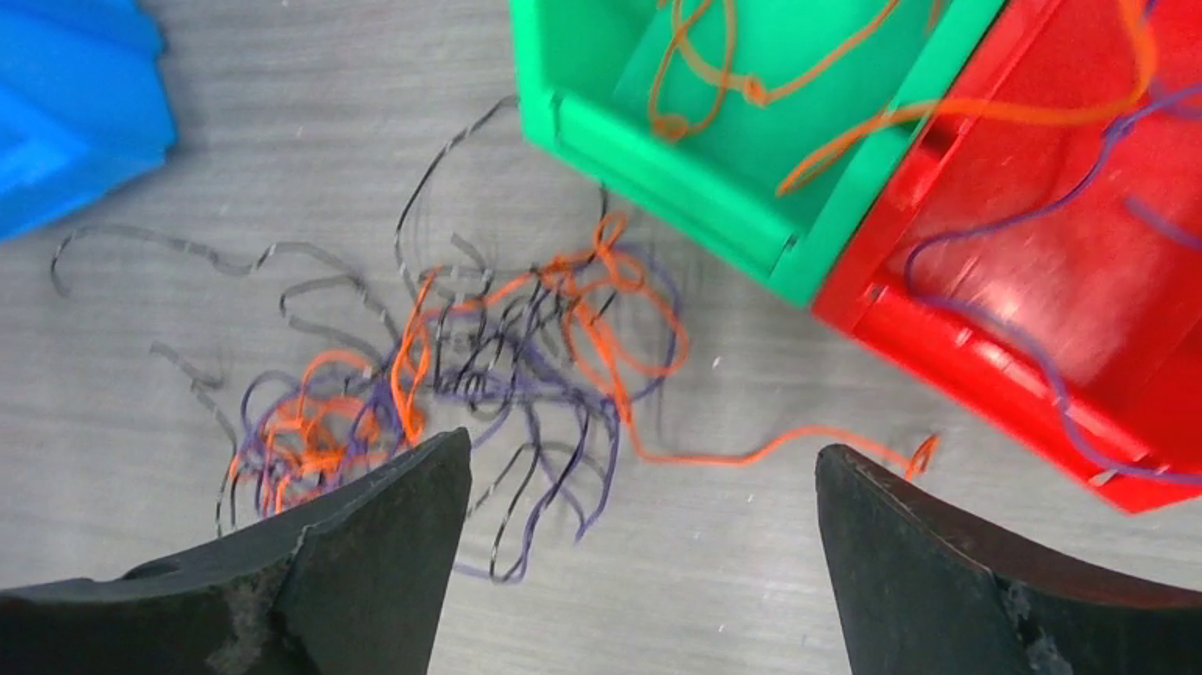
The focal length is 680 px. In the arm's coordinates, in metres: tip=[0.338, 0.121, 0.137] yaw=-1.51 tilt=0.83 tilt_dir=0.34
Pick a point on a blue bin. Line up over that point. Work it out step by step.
Blue bin: at (83, 131)
Where the gripper would land: (736, 392)
Error right in the picture ~ -0.255 m
Error up in the picture ~ 0.102 m
Picture right, in the arm's axes = (cos(yaw), sin(yaw)) = (cos(-1.51), sin(-1.51)) = (0.061, -0.998)
Picture up, in the arm's axes = (-sin(yaw), cos(yaw)) = (0.998, 0.061)
Move = error right * picture right + error up * picture up = -0.255 * (0.061, -0.998) + 0.102 * (0.998, 0.061) = (0.086, 0.261) m
Goal = tip + move = (0.338, 0.121) + (0.086, 0.261) = (0.424, 0.382) m
Distance to move = sqrt(0.086**2 + 0.261**2) = 0.275 m
Lined up to begin with (within 0.02 m)? 0.275 >= 0.02, so no
